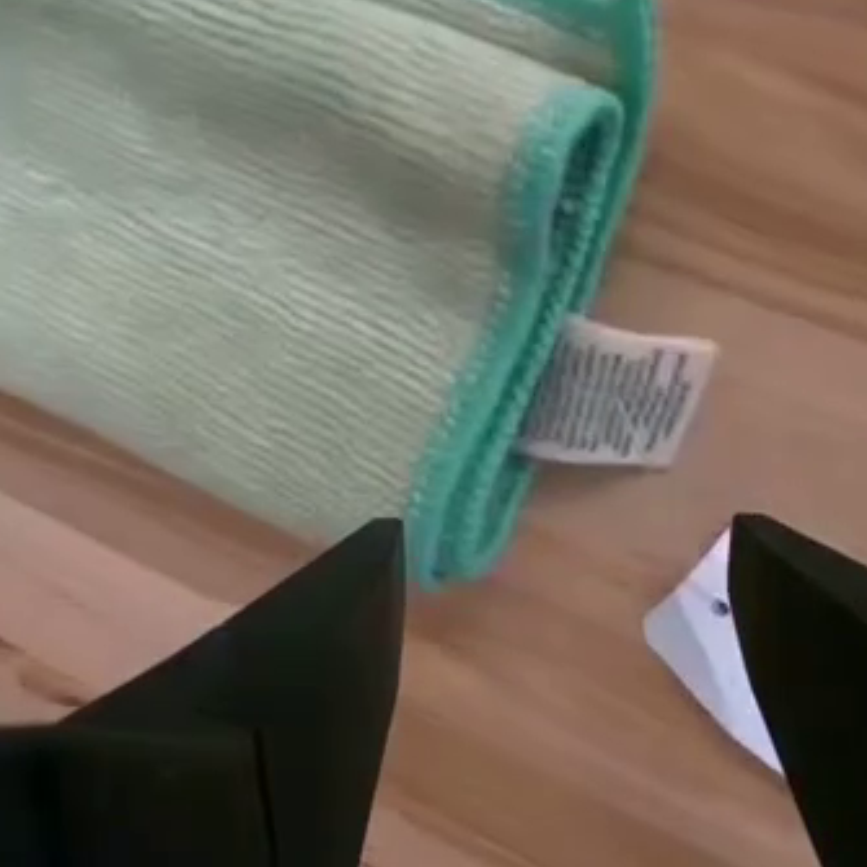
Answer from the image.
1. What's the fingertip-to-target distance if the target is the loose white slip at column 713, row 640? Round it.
The fingertips are 2 inches from the loose white slip at column 713, row 640.
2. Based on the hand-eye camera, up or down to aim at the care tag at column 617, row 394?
Shift up.
